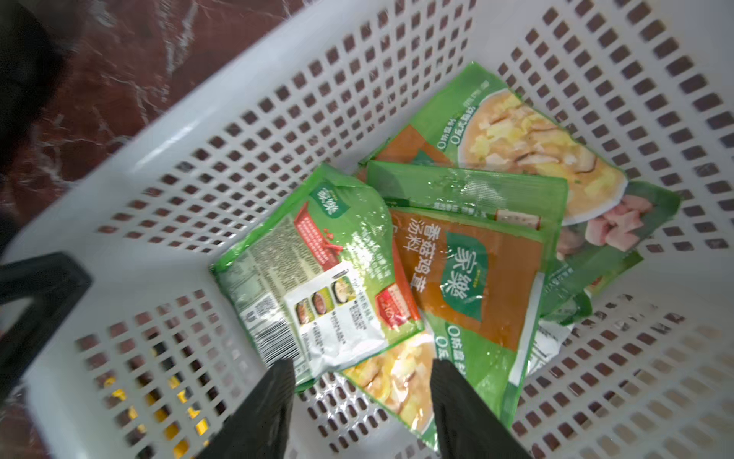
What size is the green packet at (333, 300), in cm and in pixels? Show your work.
True size ≈ 12.5 cm
Edges: (280, 206), (366, 358)
Size in pixels = √((366 − 280)² + (358 − 206)²) = 175 px
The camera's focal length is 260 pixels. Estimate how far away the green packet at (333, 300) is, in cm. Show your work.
Depth = focal length × true size ÷ size in pixels = 260 × 12.5 ÷ 175 = 18.6 cm
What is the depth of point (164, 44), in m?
0.234
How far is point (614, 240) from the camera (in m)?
0.147
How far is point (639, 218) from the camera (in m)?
0.144
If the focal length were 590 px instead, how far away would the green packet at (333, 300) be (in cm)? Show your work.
Depth = focal length × true size ÷ size in pixels = 590 × 12.5 ÷ 175 = 42.1 cm
